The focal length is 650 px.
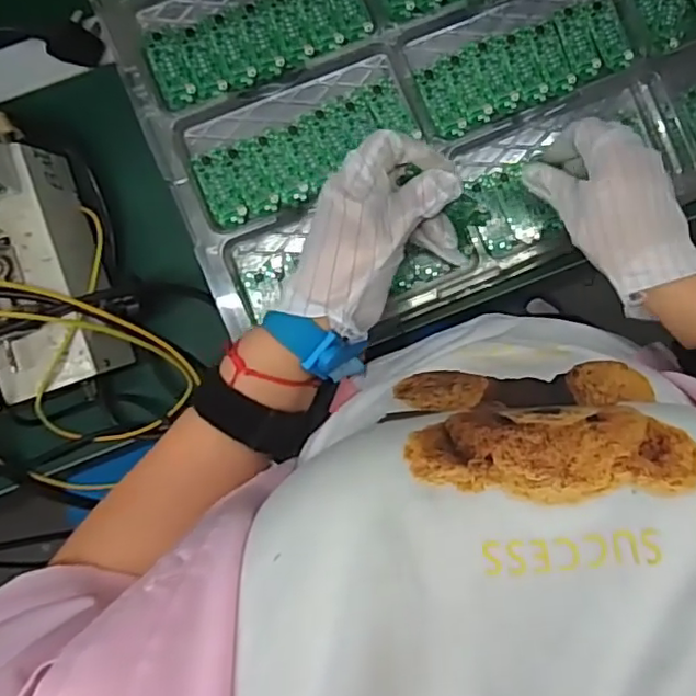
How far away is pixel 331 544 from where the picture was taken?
0.695 feet

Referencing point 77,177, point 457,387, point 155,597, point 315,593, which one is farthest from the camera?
point 77,177

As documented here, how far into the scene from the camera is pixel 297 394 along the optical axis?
0.373 meters

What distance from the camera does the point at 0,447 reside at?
59.0 centimetres

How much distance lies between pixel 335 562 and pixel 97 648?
69 mm

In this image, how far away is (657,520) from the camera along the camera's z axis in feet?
0.637

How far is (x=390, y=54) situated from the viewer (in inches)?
18.49

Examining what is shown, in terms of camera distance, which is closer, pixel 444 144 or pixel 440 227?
pixel 440 227

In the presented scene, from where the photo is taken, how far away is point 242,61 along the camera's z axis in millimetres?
485

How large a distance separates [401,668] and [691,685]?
0.073 metres

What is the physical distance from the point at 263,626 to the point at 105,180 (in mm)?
465

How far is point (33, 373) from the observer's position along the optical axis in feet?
1.709

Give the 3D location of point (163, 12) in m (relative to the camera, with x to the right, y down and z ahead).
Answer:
(-0.137, -0.254, 0.490)

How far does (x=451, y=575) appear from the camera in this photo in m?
0.196

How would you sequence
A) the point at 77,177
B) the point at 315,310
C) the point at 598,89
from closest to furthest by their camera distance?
the point at 315,310 → the point at 598,89 → the point at 77,177

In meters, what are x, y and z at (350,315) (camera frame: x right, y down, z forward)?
(0.003, -0.019, 0.350)

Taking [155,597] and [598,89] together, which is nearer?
[155,597]

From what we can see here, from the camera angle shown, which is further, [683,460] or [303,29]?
[303,29]

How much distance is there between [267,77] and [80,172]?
0.601 feet

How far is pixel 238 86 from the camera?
488 millimetres

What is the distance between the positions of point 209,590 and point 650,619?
131 mm

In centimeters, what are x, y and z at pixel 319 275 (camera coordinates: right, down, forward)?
(-1.3, -4.0, 35.0)

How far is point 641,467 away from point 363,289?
0.598ft
